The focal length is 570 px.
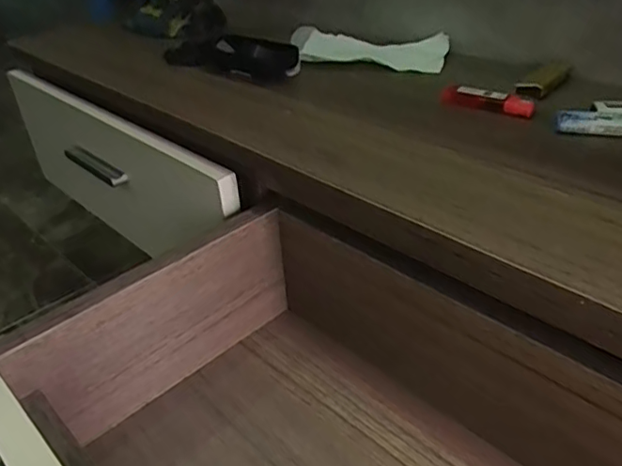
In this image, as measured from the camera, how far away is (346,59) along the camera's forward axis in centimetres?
59.5

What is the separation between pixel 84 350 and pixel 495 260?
10.89 inches

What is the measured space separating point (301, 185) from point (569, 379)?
22.6cm

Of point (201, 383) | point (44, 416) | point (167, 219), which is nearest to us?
point (44, 416)

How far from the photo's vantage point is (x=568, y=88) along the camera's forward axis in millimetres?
514

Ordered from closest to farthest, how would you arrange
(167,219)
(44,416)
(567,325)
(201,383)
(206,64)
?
(567,325), (44,416), (201,383), (206,64), (167,219)

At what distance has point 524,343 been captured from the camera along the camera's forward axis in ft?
1.10

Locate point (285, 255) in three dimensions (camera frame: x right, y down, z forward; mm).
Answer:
(-23, 19, 495)

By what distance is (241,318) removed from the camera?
493 mm

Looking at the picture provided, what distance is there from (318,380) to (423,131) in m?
0.22

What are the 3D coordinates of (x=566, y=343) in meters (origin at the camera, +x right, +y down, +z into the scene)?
(0.141, 0.061, 0.313)

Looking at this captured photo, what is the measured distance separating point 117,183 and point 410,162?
0.34 metres

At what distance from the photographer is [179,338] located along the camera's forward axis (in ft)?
1.48

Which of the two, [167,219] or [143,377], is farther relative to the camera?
[167,219]

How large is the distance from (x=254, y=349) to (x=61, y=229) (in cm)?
81.7

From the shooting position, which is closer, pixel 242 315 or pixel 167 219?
pixel 242 315

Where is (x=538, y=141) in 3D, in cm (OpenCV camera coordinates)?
(17.3, -7.0, 43.0)

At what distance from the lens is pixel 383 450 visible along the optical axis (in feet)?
1.31

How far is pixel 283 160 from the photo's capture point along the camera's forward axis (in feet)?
1.40

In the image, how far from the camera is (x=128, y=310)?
1.319ft

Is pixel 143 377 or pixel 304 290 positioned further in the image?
pixel 304 290

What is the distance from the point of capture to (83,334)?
383mm

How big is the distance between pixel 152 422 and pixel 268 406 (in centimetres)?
8.9
